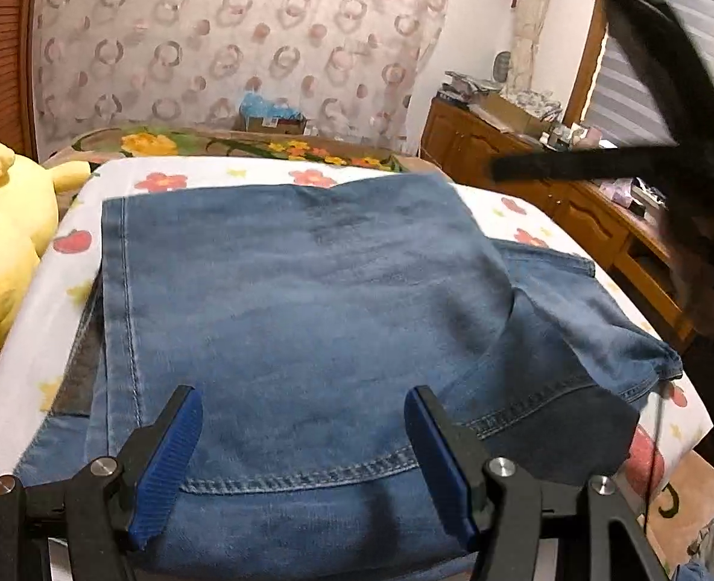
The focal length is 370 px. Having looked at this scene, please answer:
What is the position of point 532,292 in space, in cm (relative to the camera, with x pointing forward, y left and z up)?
(32.6, -16.8, 0.0)

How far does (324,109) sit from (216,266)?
197.4 centimetres

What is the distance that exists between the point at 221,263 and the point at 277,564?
0.518 feet

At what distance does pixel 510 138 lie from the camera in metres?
1.599

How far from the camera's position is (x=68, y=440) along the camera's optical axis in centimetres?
10.7

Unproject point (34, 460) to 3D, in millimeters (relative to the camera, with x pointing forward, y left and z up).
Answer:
(91, 122, -66)

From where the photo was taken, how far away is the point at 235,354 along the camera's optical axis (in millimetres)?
156

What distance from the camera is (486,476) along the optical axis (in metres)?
0.074

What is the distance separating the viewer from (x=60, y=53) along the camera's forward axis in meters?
1.107

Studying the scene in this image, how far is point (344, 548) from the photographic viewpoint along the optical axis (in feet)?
0.341

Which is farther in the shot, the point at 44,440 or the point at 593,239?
the point at 593,239

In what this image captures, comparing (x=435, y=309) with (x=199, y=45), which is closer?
(x=435, y=309)

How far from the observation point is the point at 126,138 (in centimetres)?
97.3

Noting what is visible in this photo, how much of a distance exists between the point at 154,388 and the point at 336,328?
91mm

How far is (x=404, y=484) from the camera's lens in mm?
128

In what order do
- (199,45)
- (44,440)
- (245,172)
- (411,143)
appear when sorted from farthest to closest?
1. (411,143)
2. (199,45)
3. (245,172)
4. (44,440)

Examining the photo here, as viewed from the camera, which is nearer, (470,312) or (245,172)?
(470,312)

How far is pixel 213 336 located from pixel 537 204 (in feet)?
5.416

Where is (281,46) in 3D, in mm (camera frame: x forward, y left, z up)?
(1596, 340, 1272)

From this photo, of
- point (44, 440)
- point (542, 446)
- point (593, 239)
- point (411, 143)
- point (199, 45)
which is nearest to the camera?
point (44, 440)

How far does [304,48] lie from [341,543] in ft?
6.783

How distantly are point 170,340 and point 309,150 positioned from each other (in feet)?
4.025

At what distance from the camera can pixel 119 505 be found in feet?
0.183
